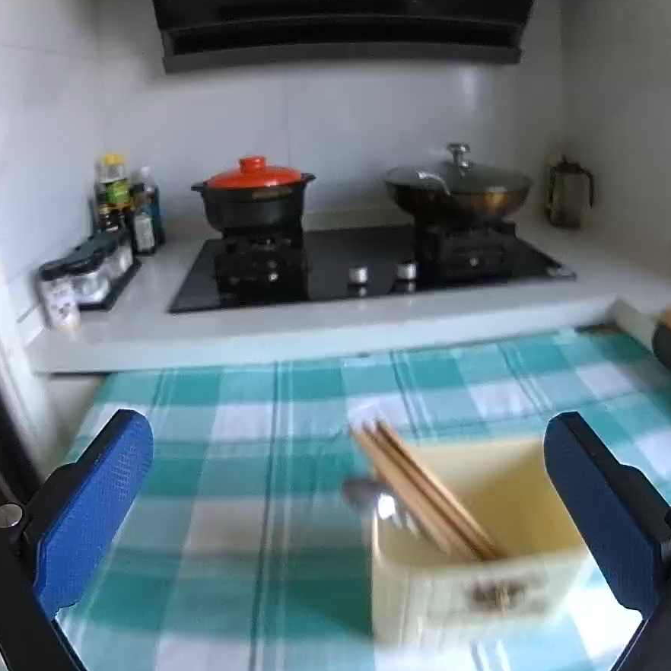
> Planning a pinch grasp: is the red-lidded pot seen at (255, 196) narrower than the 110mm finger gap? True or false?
False.
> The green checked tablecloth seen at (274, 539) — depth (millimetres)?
403mm.
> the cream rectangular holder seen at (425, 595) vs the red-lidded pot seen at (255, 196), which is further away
The red-lidded pot.
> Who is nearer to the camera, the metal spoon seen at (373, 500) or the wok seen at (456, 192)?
The metal spoon.
